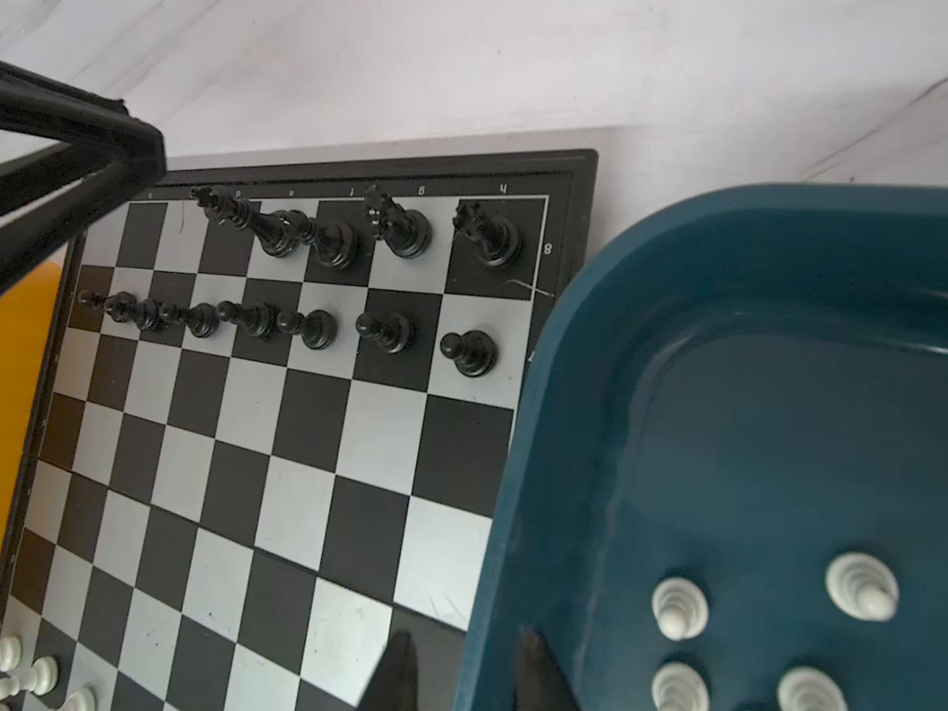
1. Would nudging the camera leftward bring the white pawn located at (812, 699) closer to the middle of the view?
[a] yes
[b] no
b
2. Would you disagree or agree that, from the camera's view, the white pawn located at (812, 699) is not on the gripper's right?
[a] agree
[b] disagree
b
